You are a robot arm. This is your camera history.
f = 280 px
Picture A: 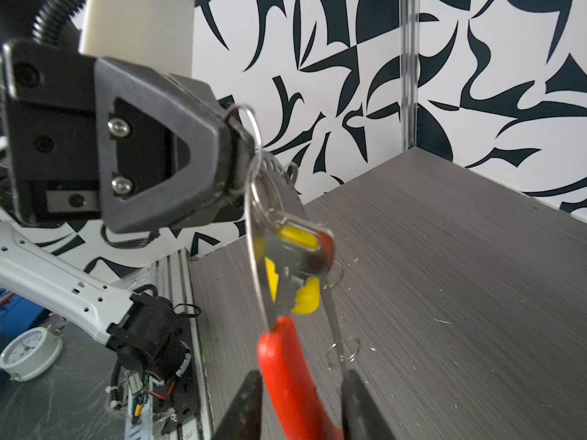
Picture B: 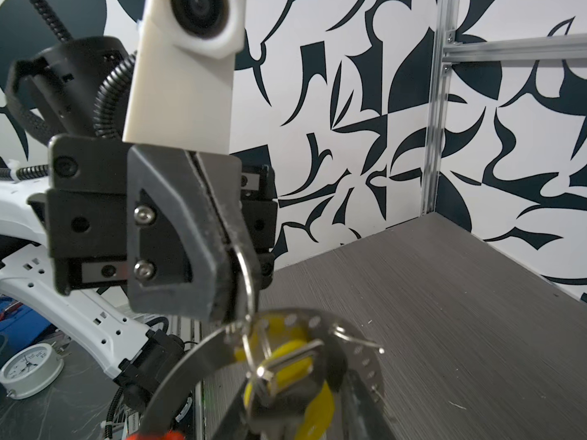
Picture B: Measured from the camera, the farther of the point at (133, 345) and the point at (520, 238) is the point at (520, 238).
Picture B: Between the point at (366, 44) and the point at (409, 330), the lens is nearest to the point at (409, 330).
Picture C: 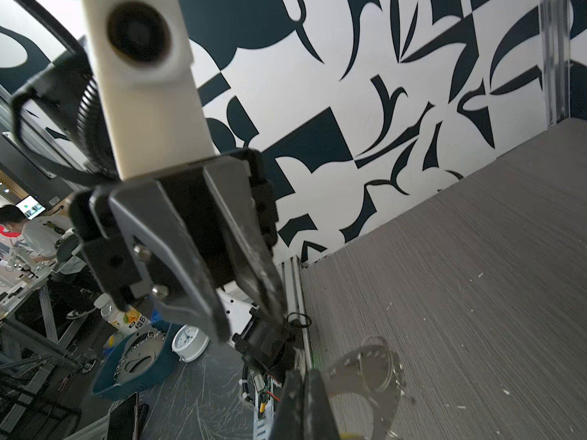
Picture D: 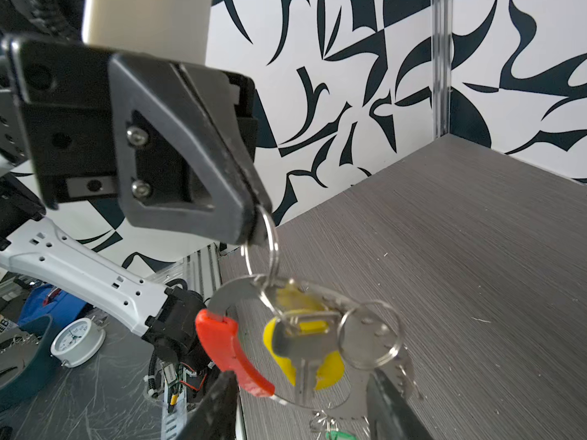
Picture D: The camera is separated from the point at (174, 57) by 13 cm.
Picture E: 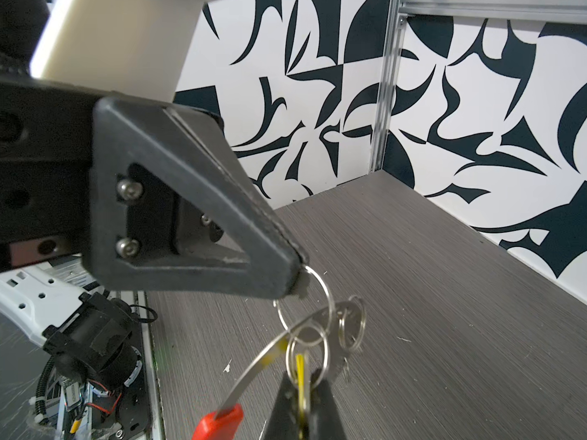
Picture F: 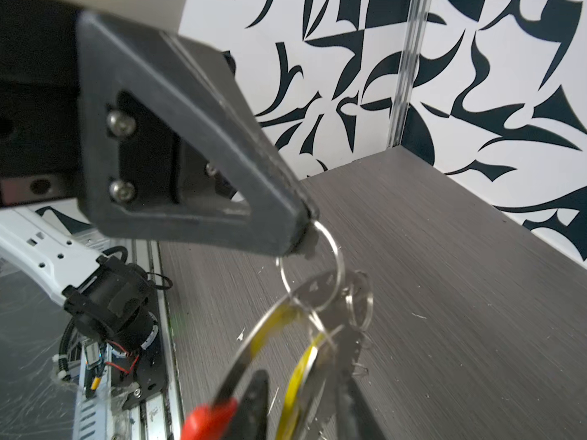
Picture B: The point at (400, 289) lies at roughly 60 cm from the camera.
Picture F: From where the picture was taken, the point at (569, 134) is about 49 cm away.
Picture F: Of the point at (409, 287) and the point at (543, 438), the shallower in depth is the point at (543, 438).
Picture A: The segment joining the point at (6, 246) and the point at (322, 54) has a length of 66 cm.
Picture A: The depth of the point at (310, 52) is 65 cm.
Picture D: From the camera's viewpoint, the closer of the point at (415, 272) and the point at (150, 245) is the point at (415, 272).
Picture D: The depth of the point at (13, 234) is 36 cm.
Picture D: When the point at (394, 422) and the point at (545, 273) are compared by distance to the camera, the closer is the point at (394, 422).
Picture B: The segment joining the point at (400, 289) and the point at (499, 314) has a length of 18 cm.
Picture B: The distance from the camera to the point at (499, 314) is 51 cm.
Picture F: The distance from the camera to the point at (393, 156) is 80 cm.
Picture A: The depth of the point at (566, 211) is 53 cm.
